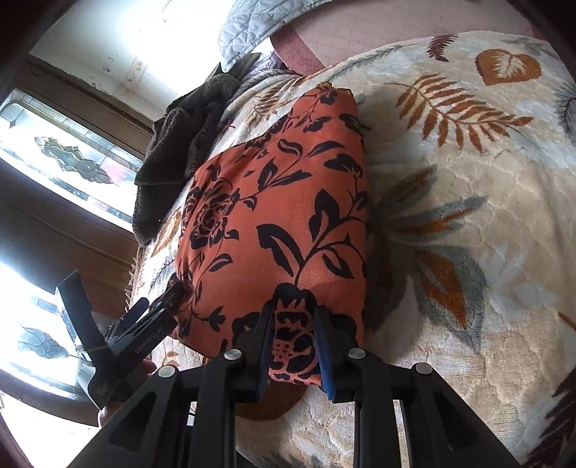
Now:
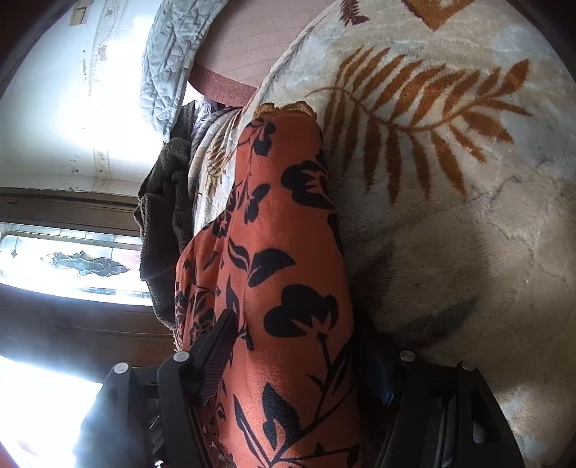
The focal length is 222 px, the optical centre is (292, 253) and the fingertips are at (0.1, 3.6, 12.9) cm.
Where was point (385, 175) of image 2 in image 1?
[436, 134]
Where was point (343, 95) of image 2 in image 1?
[416, 92]
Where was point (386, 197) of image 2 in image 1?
[436, 143]
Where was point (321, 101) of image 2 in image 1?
[397, 90]
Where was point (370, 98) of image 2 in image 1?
[436, 100]
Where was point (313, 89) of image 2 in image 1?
[393, 82]
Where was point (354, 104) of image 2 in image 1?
[423, 99]
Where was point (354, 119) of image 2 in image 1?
[421, 106]
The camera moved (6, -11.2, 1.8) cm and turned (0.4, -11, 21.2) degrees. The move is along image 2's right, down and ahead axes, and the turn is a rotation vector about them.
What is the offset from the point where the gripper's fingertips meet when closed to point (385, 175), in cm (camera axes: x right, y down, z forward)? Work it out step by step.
In image 1: (436, 134)
Lens distortion: too large to triangulate
Estimated depth ≈ 11.1 cm
Right of the camera ≈ 5.2 cm
Down from the camera ≈ -4.4 cm
From the fingertips = (right, down, depth) - fingertips = (5.2, -4.4, 11.1) - (0.1, 3.6, 12.9) = (5.1, -8.0, -1.8) cm
If I closed now, would that point be between the fingertips? no
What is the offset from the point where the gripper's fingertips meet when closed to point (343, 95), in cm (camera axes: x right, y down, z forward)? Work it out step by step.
In image 1: (416, 92)
Lens distortion: too large to triangulate
Estimated depth ≈ 14.0 cm
Right of the camera ≈ 4.1 cm
Down from the camera ≈ -12.6 cm
From the fingertips = (right, down, depth) - fingertips = (4.1, -12.6, 14.0) - (0.1, 3.6, 12.9) = (4.0, -16.2, 1.1) cm
If I closed now, would that point be between the fingertips? no
